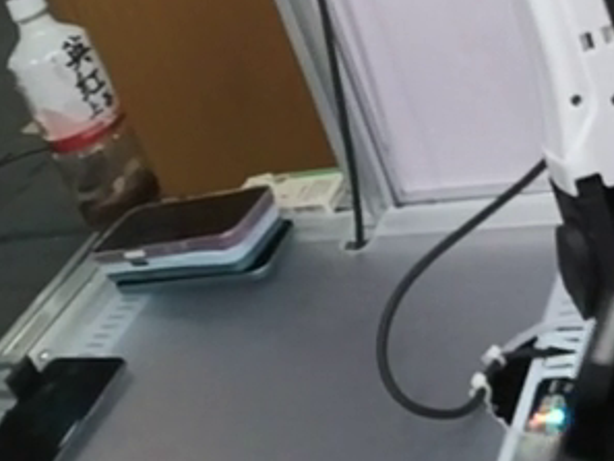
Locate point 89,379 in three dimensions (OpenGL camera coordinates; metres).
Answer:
(-0.157, -0.107, -0.756)

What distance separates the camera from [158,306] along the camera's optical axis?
2.703 ft

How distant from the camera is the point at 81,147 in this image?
0.917 meters

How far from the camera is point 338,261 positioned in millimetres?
788

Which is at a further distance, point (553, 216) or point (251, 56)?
point (251, 56)

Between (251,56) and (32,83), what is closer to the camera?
(32,83)

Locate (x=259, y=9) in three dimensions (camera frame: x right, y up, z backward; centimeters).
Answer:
(-6.9, 31.1, -147.0)

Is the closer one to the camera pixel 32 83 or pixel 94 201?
pixel 32 83

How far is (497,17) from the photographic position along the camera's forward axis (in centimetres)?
71.0

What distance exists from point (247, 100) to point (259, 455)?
99.6 cm

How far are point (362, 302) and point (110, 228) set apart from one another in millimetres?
264

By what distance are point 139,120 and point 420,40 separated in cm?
100.3

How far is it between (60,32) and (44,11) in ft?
0.081

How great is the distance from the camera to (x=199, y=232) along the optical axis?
31.53 inches

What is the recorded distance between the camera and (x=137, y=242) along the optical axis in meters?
0.832

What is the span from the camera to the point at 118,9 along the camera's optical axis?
156.9cm

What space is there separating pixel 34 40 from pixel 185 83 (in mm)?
725

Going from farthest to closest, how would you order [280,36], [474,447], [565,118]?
[280,36] → [474,447] → [565,118]

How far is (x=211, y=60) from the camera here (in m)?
1.557

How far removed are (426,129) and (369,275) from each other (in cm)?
12.5

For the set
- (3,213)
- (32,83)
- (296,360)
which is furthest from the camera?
(3,213)

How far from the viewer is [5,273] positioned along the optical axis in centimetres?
296.2

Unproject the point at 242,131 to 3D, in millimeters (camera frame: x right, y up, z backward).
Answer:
(-98, 151, -1611)
